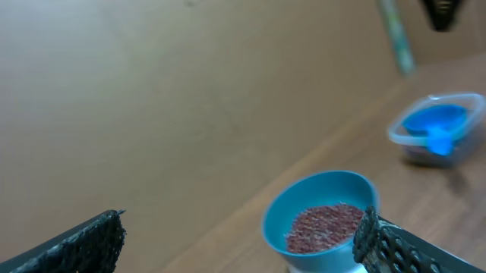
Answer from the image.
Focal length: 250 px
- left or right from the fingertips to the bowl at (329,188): right
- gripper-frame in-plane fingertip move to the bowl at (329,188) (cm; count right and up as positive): 14.3, -18.6
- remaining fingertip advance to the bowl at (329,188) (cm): 26.2
